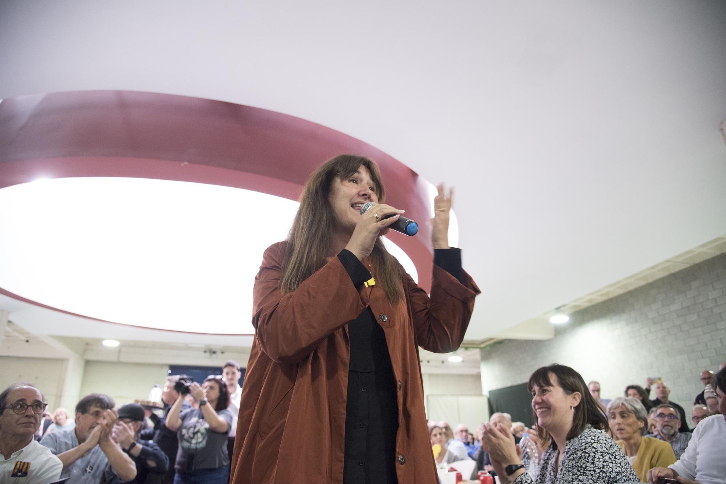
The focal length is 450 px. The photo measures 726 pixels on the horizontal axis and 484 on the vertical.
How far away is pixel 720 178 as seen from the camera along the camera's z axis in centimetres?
393

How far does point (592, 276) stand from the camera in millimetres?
6023

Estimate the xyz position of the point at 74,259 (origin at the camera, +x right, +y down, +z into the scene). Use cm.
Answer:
(-328, 19, 515)

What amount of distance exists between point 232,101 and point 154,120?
0.50m

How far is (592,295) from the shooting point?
8180mm

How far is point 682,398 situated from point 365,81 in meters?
6.95

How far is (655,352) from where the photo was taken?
7195mm

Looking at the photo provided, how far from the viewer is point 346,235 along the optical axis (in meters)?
1.32

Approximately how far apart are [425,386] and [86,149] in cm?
1295

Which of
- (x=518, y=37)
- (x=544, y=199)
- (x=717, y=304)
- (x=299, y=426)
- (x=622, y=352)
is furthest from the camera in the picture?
(x=622, y=352)

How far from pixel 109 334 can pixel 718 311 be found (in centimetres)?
1021

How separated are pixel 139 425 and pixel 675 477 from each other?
13.3 feet

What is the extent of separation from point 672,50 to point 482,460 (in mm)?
5033

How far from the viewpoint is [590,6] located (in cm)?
235

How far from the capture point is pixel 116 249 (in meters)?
5.05

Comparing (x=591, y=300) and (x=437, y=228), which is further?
(x=591, y=300)

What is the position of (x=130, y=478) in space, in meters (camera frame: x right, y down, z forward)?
(-1.65, 1.68, 3.21)

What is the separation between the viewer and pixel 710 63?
9.16 feet

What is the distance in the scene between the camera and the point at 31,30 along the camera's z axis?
247 centimetres

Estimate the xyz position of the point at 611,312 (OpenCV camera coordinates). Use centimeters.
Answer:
(454, 129, 829)

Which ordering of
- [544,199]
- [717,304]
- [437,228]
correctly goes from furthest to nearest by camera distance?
[717,304] > [544,199] > [437,228]

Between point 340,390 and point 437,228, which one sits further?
point 437,228

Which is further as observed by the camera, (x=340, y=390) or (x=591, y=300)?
(x=591, y=300)
